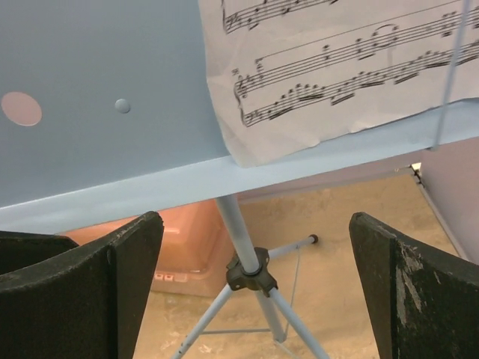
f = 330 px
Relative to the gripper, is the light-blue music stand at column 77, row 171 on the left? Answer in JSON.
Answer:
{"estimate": true}
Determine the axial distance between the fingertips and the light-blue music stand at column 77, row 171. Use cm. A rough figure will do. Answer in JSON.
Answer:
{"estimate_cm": 6}
